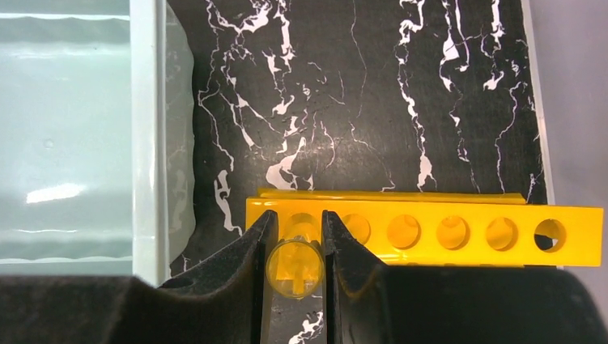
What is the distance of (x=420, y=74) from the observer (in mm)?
308

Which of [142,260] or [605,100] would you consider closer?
[142,260]

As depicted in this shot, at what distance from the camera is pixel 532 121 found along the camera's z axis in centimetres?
31.0

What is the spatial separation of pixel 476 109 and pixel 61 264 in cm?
35.6

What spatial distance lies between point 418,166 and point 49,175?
12.38 inches

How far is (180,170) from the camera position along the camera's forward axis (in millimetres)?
245

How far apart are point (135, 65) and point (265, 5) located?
18.1cm

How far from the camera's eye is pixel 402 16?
30.8cm

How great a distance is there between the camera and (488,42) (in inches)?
12.18

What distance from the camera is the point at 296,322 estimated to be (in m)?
0.305

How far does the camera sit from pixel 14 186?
29.9cm

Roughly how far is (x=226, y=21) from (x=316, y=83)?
0.311ft

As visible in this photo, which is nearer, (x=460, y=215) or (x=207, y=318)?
(x=207, y=318)

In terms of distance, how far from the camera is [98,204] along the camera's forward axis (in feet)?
0.983

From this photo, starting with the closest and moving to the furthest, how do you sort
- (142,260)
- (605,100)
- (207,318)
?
(207,318) → (142,260) → (605,100)

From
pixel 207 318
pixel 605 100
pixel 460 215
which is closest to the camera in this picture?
pixel 207 318

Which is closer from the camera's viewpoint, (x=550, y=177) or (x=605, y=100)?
(x=605, y=100)

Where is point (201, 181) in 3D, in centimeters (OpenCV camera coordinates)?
(-8.7, 0.8, 30.5)

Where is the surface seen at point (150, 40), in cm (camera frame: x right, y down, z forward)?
(-6.9, -5.9, 16.0)

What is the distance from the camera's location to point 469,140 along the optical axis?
30.9cm

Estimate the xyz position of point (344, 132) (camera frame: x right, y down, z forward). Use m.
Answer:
(0.036, -0.035, 0.307)

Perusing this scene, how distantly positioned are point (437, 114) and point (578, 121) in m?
0.126

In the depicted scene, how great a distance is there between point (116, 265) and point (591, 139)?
0.396 meters
